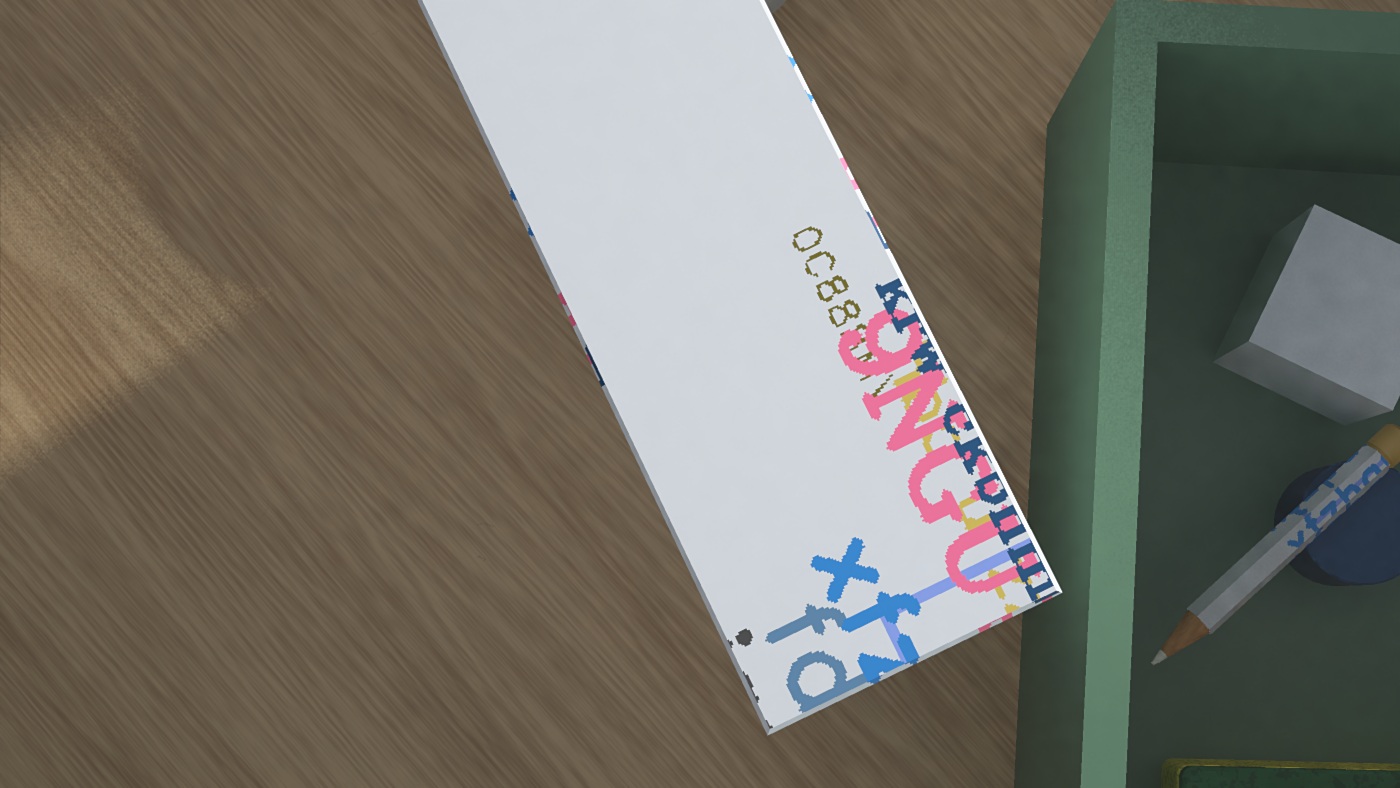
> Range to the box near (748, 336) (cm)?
30.2 cm
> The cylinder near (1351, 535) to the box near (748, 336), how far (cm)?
28.7 cm
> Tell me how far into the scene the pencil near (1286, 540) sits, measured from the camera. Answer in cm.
51.3 cm
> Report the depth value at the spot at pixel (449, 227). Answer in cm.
57.5 cm
